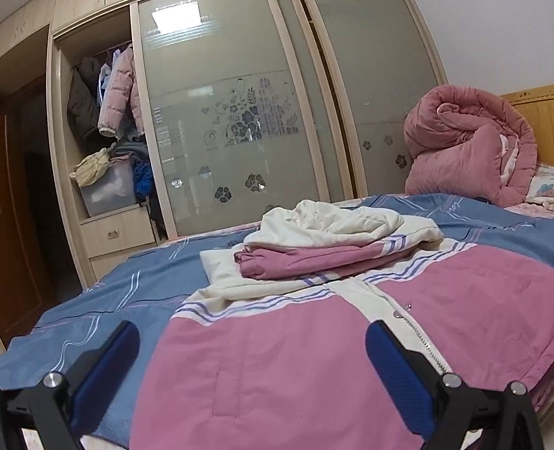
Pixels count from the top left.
Prompt: Determine whether the bed at (94,303) is positioned at a distance of less than 200 mm from the camera.
Response: no

Prompt: How far is the surface at (486,248) from me, looking through this camera?
Response: 383 mm

Prompt: what's the real distance the bed at (94,303) to the pink jacket at (296,384)
Response: 513 mm

